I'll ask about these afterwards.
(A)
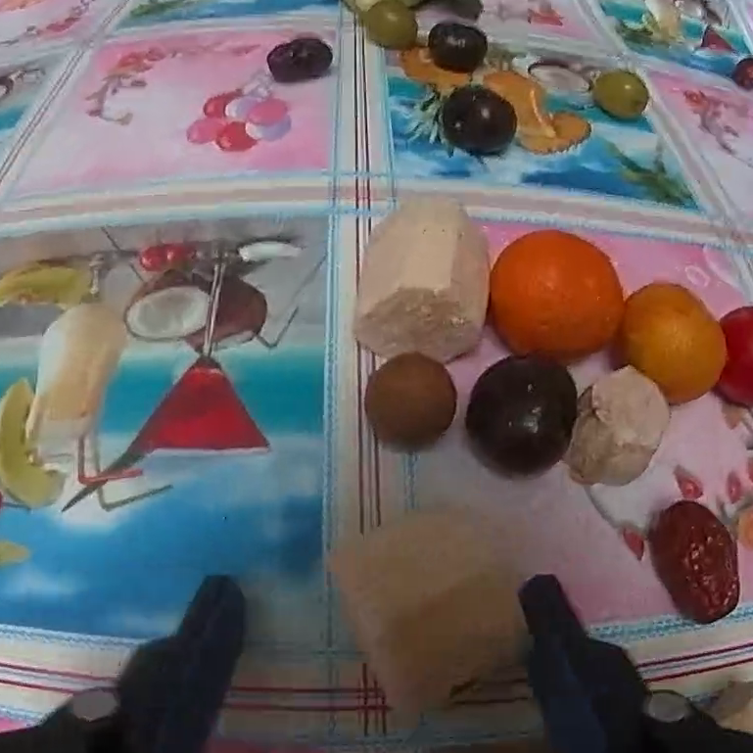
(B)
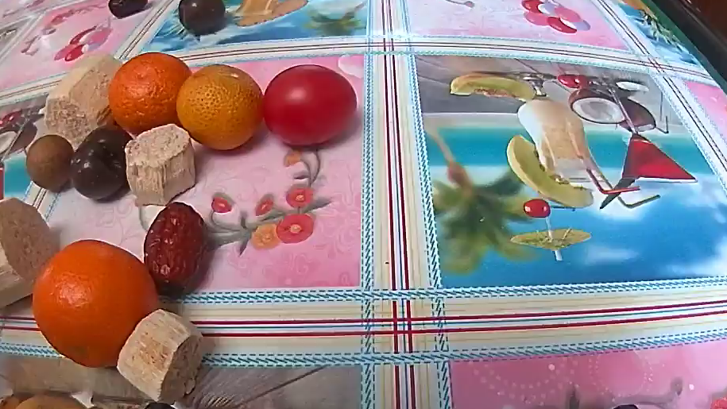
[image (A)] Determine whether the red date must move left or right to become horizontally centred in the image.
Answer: left
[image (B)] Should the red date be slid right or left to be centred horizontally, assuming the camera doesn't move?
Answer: right
